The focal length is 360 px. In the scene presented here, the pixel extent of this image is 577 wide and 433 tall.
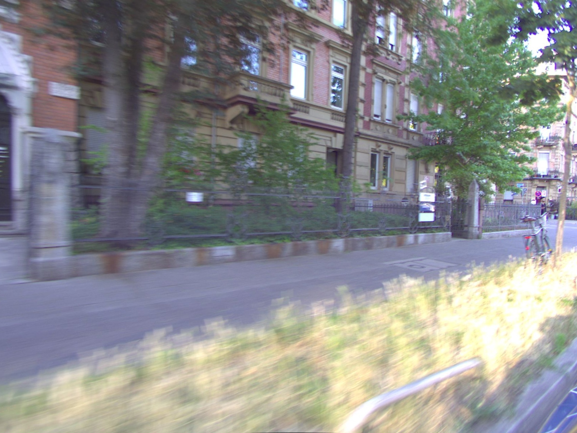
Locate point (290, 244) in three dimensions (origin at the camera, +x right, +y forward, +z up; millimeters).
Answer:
(45, 7399, -554)

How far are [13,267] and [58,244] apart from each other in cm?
112

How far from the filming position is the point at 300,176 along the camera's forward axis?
30.8 ft

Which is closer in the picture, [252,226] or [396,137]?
[252,226]

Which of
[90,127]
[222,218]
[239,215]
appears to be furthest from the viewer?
[90,127]

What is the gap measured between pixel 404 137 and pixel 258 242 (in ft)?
48.8

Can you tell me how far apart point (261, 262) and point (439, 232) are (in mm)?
6836

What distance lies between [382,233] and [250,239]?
4.08 m

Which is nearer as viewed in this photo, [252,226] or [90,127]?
[252,226]

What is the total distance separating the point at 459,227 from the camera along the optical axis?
41.6ft

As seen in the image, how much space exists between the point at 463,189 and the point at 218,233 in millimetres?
11018

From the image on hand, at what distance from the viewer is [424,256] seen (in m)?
7.96

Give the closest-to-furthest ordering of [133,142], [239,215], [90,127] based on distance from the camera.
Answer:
[133,142]
[239,215]
[90,127]

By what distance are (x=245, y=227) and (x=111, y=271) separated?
2.68 metres

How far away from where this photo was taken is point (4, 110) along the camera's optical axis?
27.9 feet

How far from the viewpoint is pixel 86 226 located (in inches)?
235

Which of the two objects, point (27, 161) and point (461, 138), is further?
point (461, 138)

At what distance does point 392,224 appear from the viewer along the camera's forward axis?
386 inches

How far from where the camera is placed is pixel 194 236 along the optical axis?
637 centimetres

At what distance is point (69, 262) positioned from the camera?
16.3ft

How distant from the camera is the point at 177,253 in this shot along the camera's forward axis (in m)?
5.92

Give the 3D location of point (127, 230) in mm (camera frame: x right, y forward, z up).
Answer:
(-2538, 5674, -202)

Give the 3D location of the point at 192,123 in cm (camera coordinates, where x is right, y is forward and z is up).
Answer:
(-154, 575, 143)
